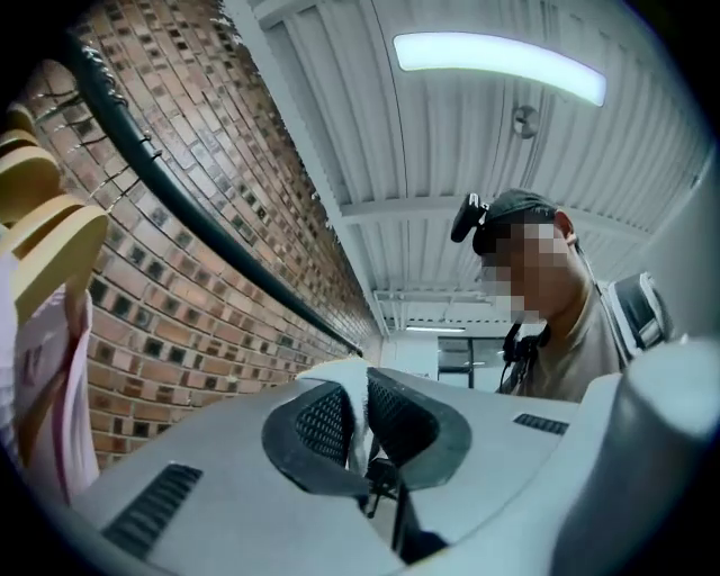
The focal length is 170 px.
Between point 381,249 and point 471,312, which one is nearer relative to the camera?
point 381,249

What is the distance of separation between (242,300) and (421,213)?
57.20 inches

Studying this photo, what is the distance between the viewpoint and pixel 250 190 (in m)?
0.565

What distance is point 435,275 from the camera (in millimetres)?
2435

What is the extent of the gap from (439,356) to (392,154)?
4380mm

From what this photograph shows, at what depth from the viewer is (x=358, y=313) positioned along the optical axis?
204.9cm

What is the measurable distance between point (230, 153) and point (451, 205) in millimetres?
1564

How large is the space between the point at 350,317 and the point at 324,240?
89.9 cm

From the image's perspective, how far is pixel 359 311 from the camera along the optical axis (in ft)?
6.915

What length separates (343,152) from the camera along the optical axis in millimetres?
1184

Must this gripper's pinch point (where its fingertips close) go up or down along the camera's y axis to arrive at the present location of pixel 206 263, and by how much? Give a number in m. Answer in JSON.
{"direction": "up", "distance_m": 0.124}

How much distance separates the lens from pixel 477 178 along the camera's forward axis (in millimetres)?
1135

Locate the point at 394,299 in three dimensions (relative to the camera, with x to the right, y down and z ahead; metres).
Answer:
(0.563, 0.218, 2.637)

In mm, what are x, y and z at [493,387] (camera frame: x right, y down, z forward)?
(3358, 2538, 3213)

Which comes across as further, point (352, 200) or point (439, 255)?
point (439, 255)

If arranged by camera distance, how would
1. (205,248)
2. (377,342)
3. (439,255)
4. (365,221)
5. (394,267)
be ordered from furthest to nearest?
(377,342), (394,267), (439,255), (365,221), (205,248)

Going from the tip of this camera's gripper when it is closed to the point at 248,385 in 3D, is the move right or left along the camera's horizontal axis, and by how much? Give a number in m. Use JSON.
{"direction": "left", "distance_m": 0.455}

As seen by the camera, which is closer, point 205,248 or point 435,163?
point 205,248

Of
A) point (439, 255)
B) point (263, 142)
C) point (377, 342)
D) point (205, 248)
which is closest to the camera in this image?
point (205, 248)

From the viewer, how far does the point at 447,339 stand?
4.115 metres

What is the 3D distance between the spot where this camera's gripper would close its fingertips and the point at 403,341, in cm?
430.3

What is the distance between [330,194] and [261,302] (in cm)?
100.9

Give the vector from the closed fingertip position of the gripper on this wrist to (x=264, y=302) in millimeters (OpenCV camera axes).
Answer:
(-413, 16, 573)

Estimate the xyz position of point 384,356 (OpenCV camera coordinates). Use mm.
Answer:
(631, 1728, 3987)

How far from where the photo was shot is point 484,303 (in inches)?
96.82

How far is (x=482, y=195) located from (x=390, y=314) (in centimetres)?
304.6

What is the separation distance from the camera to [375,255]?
7.485ft
